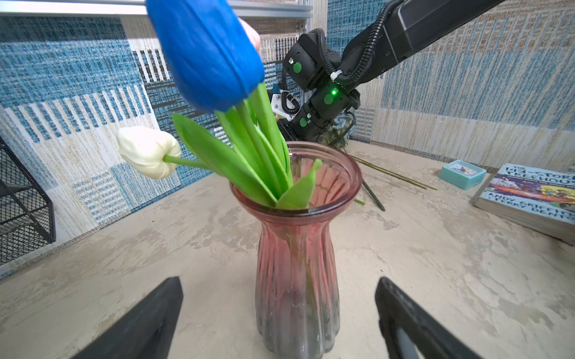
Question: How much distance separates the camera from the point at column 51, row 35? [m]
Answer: 0.344 m

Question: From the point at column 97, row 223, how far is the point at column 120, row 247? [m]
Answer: 0.132 m

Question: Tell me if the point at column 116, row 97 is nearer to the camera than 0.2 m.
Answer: no

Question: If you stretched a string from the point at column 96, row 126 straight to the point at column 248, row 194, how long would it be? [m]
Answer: 0.476 m

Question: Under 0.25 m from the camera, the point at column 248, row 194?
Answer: yes

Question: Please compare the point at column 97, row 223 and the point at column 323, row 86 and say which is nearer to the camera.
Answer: the point at column 323, row 86

